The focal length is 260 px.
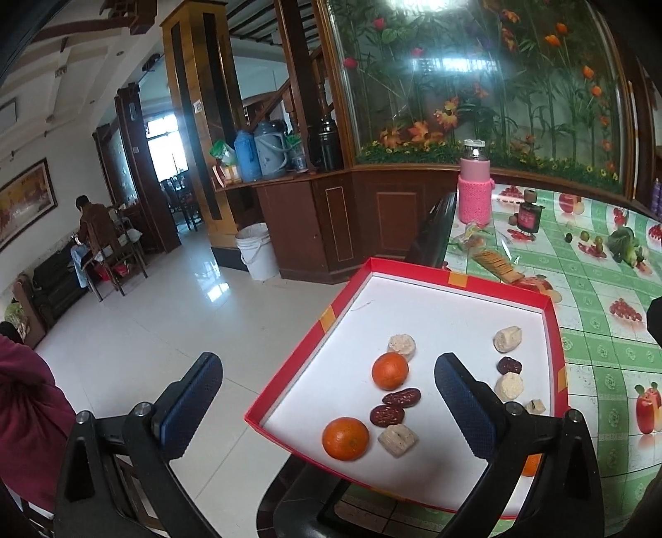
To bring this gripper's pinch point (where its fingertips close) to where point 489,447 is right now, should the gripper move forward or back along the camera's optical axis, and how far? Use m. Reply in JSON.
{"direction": "back", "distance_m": 0.077}

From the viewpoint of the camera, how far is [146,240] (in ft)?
10.001

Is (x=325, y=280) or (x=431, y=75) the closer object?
(x=431, y=75)

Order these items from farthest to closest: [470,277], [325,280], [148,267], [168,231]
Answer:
[168,231], [148,267], [325,280], [470,277]

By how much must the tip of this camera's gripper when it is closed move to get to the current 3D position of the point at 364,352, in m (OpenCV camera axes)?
(0.036, 0.039, 0.120)

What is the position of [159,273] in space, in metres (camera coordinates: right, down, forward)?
(-1.937, -0.069, 2.461)

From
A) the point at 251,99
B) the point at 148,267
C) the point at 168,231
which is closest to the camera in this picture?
the point at 148,267

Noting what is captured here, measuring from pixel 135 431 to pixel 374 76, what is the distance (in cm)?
155.5

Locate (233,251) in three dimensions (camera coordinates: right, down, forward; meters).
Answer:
(-0.801, -0.235, 2.037)

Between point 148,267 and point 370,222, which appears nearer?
point 370,222

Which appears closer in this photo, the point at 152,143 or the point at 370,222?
the point at 370,222

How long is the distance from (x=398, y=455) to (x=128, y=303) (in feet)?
9.346

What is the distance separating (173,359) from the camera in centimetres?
131.6

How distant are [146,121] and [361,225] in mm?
4785

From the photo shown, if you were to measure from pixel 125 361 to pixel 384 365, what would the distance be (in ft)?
6.389

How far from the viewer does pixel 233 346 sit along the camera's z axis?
1361mm

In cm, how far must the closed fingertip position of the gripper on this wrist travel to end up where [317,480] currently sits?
12.5

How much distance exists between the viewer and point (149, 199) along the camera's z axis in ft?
8.617

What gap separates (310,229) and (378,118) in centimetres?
77.8

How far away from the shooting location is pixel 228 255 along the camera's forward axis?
210.3cm

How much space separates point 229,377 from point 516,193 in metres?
1.406

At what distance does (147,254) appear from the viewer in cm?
321.7

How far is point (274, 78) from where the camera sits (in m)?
3.542

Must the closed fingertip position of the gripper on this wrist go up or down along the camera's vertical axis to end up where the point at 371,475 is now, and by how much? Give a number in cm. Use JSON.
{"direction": "down", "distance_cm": 11.2}

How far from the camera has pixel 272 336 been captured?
138.3 cm

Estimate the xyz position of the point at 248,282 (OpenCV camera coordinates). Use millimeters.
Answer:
(-630, 21, 1926)

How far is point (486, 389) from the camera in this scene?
0.073m
